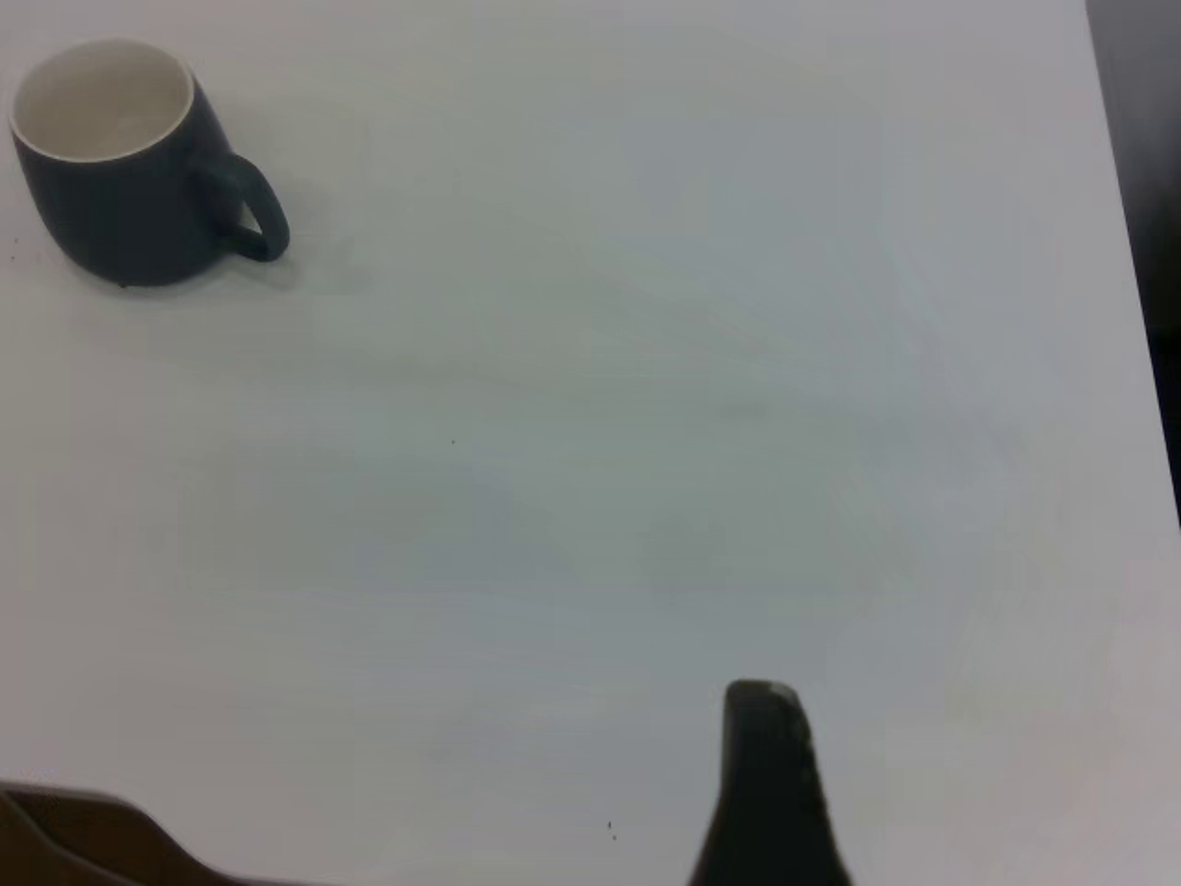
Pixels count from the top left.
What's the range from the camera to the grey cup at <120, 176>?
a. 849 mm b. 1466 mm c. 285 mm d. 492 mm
d
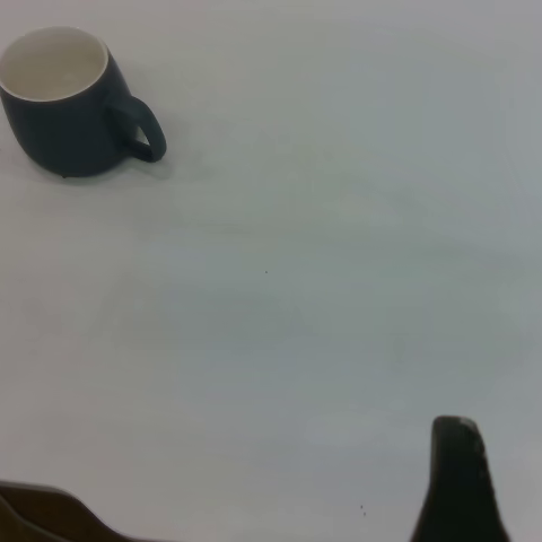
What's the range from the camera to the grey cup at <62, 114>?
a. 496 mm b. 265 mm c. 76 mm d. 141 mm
a
